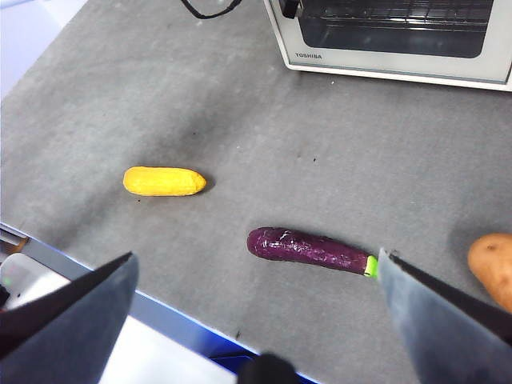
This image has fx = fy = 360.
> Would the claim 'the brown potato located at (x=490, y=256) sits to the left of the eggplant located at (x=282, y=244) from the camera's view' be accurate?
No
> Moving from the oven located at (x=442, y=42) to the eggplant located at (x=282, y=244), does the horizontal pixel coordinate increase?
No
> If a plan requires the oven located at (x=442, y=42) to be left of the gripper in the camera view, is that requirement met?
No
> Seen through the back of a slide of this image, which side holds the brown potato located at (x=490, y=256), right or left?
Left
